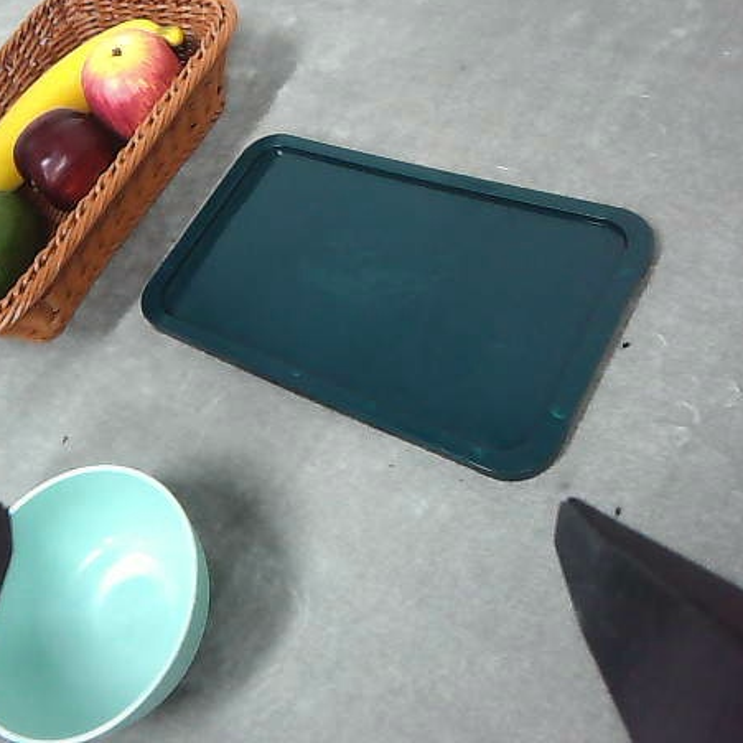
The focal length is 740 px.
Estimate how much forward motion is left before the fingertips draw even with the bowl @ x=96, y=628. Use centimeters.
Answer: 19.1 centimeters
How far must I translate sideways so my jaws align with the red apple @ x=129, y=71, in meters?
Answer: left: 0.100 meters
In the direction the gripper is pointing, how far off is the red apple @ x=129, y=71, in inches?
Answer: 16.2 inches
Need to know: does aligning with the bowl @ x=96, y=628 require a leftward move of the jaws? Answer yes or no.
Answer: yes
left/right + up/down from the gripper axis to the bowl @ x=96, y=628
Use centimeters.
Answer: left: 9.3 centimeters, down: 19.3 centimeters
